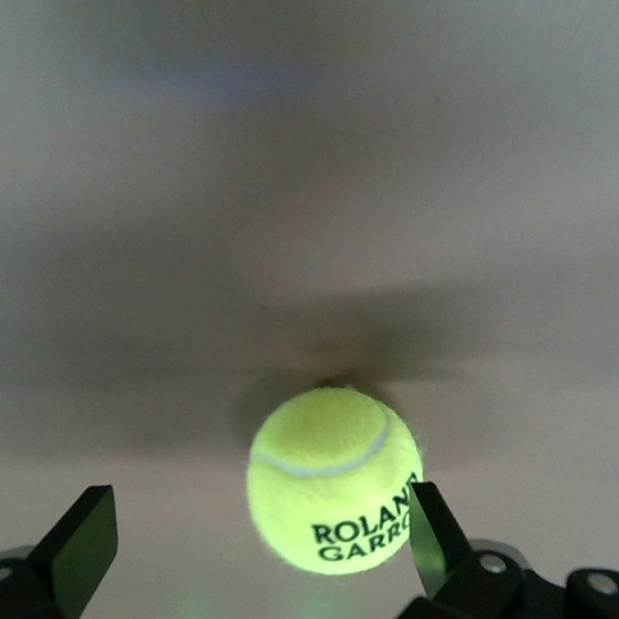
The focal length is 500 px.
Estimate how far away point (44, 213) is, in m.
0.164
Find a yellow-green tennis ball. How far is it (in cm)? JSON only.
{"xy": [334, 467], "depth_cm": 15.3}
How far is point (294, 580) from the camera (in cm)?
29.0
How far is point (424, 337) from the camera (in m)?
0.178
